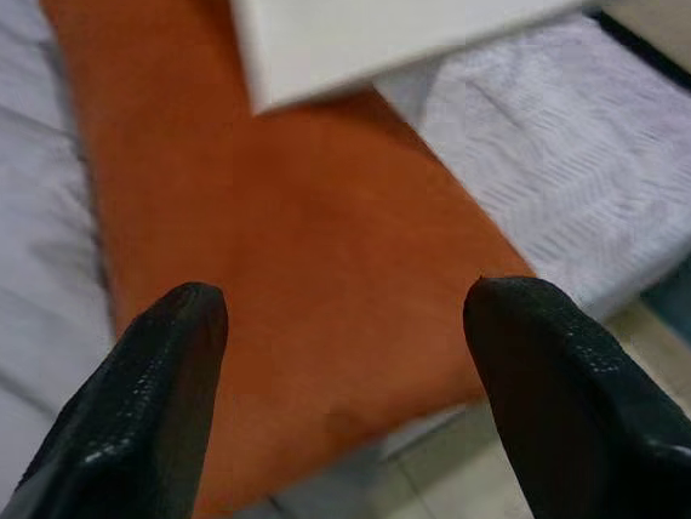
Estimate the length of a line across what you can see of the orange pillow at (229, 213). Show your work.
Physical size ≈ 17.7 cm
Opposite edges: (107, 264), (416, 137)
Apparent size = √((416 − 107)² + (264 − 137)²) = 334 px
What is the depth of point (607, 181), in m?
0.57
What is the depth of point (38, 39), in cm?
47.3
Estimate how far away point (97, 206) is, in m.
0.27
